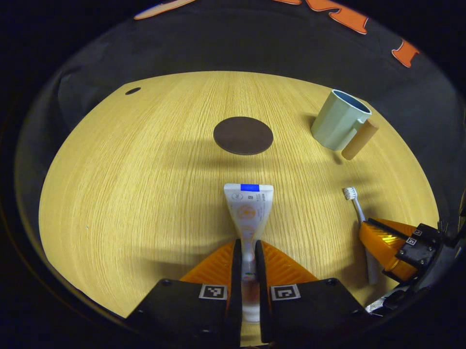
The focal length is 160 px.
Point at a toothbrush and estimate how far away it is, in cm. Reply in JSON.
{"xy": [355, 203], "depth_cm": 19.5}
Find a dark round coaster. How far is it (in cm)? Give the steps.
Location: (243, 136)
Edges: (213, 135), (273, 135)
Size in the image = 273 − 213 = 60 px
Actual size ≈ 9.7 cm
Distance from the camera = focal length × actual size ÷ size in the image = 160 × 9.7 ÷ 60 = 25.9 cm
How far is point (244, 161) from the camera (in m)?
0.213
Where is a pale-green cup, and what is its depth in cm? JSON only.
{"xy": [338, 121], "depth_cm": 20.3}
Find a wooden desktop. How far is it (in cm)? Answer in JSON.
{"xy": [131, 194], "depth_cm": 16.4}
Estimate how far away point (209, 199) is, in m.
0.177
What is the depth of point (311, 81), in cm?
46.1
